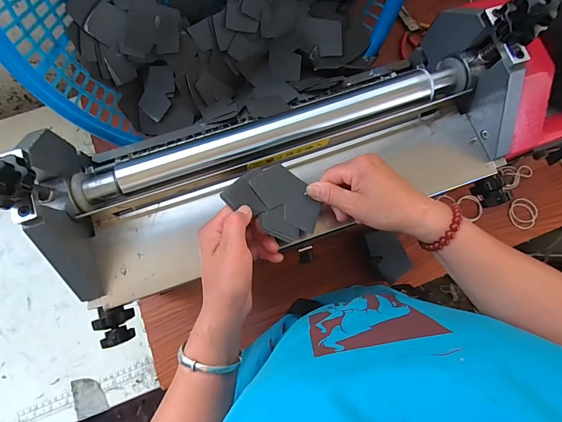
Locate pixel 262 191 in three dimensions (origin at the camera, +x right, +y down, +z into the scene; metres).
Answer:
(-0.020, -0.021, 0.355)

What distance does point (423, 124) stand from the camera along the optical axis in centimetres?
43.3

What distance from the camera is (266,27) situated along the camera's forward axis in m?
0.525

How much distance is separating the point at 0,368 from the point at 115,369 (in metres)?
0.180

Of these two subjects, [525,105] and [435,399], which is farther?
[525,105]

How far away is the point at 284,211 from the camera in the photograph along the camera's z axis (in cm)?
36.0

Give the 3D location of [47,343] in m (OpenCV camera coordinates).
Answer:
(-0.382, 0.216, 0.541)

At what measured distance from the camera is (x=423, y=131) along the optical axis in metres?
0.432

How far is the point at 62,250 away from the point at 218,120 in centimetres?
25.5

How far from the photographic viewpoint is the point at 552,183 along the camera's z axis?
2.112ft

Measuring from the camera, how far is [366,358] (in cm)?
21.9

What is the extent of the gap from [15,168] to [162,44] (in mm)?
304

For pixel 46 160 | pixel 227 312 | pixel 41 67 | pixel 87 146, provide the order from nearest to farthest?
1. pixel 227 312
2. pixel 46 160
3. pixel 41 67
4. pixel 87 146

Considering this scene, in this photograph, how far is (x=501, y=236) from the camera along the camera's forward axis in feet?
2.059

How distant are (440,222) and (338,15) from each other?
399 millimetres

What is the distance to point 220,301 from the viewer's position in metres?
0.300

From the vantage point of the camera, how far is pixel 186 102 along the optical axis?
0.523m

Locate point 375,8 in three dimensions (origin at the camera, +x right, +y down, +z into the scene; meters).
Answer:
(0.145, -0.312, 0.511)

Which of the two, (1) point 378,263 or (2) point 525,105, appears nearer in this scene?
(2) point 525,105

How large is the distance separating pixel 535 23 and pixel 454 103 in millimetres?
120

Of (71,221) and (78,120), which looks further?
(78,120)

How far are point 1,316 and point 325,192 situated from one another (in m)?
0.575

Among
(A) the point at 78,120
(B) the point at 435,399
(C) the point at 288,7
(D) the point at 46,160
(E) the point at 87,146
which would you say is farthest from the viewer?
(E) the point at 87,146
